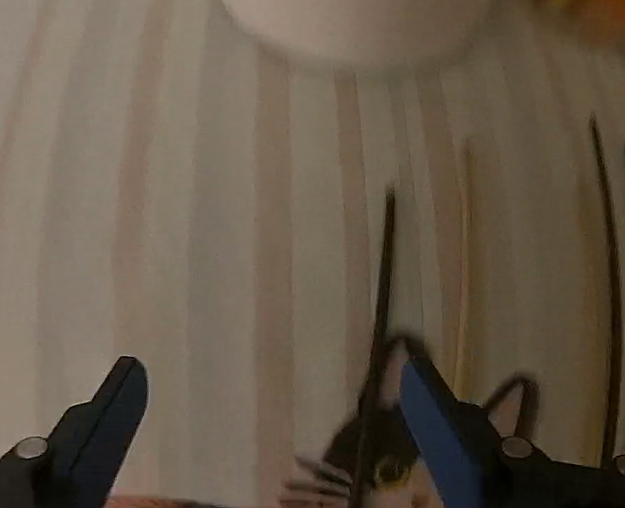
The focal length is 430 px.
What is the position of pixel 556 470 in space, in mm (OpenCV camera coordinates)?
(50, 44, 68)

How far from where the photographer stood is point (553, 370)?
0.654 feet

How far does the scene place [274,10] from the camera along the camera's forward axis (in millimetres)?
184

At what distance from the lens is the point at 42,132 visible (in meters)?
0.192

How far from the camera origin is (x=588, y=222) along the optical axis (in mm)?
219

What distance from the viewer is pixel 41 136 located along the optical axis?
19.2 cm

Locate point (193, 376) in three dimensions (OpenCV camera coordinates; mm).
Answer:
(-51, 54, 177)

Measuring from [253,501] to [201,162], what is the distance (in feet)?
0.525

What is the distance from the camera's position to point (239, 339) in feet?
0.598

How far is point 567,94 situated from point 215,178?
230mm

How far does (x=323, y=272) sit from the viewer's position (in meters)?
0.192

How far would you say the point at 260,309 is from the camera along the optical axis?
186mm

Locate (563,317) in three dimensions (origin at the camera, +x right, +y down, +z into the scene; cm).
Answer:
(13.9, 3.6, 20.6)

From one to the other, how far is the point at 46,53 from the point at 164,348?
187mm

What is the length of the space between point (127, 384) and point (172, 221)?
11.1cm

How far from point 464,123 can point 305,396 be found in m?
0.164

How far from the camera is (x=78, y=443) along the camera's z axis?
69 millimetres

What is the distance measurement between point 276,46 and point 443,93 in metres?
0.095
